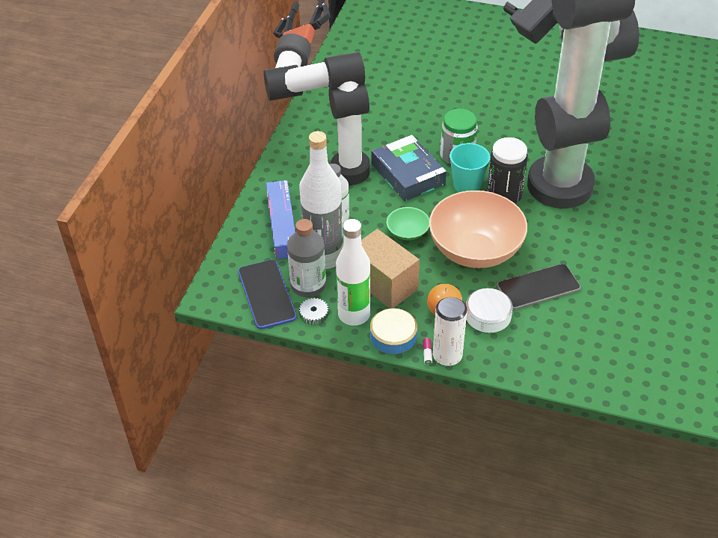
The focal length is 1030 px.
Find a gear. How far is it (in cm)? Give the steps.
Position in the image: (313, 311)
Edges: (299, 311), (327, 311)
Apparent size = 327 - 299 = 28 px
True size ≈ 5.2 cm
Distance = focal length * true size / apparent size = 1030 * 5.2 / 28 = 191.3 cm
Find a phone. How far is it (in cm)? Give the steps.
Position in the image: (539, 286)
Edges: (507, 295), (574, 276)
Apparent size = sqrt((574 - 507)^2 + (295 - 276)^2) = 70 px
True size ≈ 13.9 cm
Distance = focal length * true size / apparent size = 1030 * 13.9 / 70 = 204.5 cm
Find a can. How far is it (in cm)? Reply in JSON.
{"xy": [488, 310], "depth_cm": 186.2}
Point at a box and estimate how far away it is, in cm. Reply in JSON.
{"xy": [280, 216], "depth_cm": 203.1}
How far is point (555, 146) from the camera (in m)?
1.971
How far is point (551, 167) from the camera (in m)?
2.057
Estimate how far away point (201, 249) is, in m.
2.459
